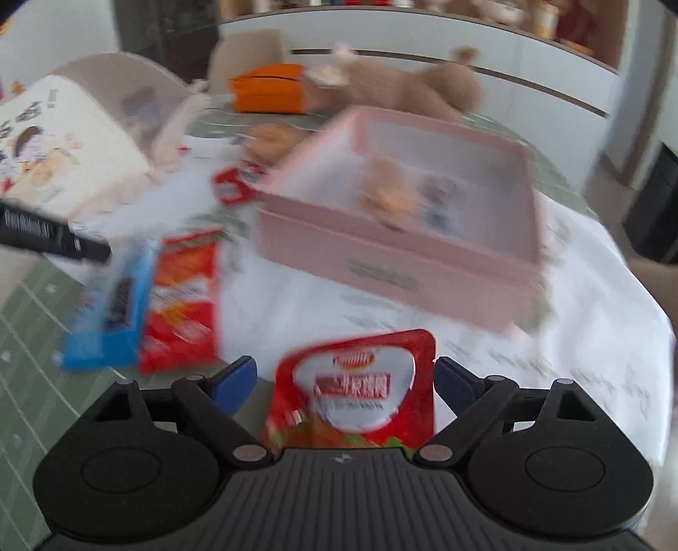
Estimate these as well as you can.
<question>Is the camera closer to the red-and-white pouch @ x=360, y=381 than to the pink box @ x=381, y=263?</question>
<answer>yes</answer>
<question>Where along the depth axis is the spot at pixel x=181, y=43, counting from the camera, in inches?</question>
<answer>43.9 inches</answer>
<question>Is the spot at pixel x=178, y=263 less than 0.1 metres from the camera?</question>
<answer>no</answer>
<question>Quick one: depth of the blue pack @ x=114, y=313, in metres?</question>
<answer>0.197 metres</answer>
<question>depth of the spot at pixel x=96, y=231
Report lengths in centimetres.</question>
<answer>29.6 centimetres</answer>
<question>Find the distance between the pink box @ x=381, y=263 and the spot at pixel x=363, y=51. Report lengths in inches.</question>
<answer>46.5 inches</answer>
